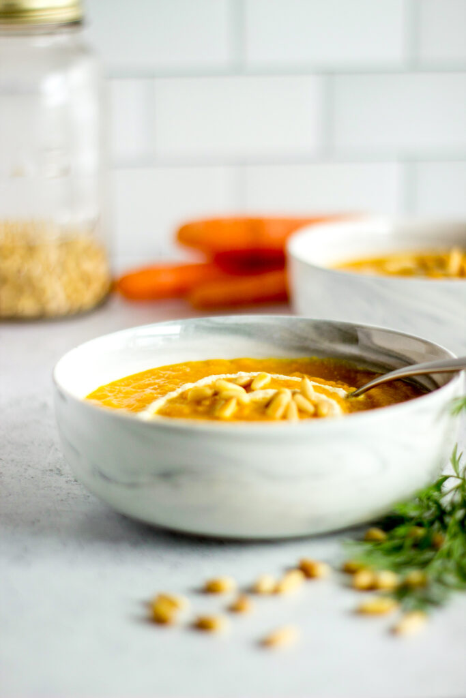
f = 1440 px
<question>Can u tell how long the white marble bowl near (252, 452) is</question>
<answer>About 16.3 cm.</answer>
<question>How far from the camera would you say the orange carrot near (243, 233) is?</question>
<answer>Somewhere near 92.1 cm.</answer>
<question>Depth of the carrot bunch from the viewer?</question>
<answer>The carrot bunch sits about 94.6 cm away.</answer>
